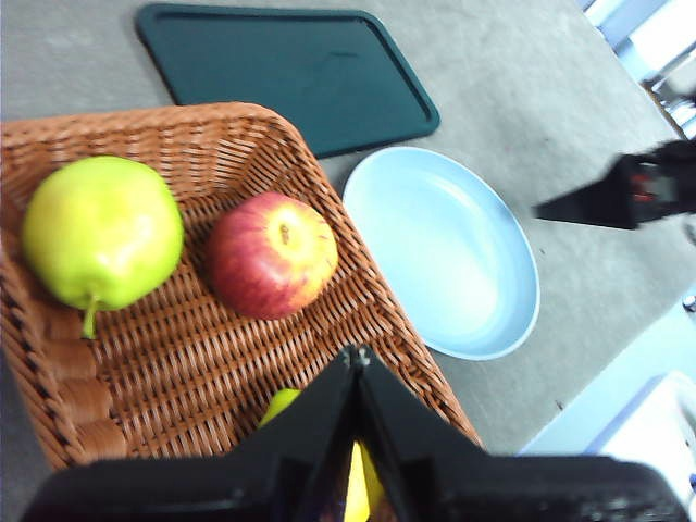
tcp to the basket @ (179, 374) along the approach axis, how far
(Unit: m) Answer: 0.127 meters from the fingertips.
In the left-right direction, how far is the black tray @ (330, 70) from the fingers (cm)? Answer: Estimate: 2.6 centimeters to the left.
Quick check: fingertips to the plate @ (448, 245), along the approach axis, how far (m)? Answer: Looks like 0.317 meters.
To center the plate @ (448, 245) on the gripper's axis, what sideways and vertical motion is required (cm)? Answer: The sideways and vertical offset from the gripper's axis to the plate @ (448, 245) is 8.5 centimeters to the right and 7.3 centimeters down.
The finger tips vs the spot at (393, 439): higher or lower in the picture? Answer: The finger tips are higher in the picture.
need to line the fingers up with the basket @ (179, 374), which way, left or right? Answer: Looks like left.
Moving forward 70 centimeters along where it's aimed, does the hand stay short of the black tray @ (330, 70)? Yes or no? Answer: No
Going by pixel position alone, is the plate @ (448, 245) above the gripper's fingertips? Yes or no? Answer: Yes.
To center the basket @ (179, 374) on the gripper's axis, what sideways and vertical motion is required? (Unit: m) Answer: The in-plane displacement from the gripper axis to the basket @ (179, 374) amounts to 0.100 meters to the left and 0.088 meters down.
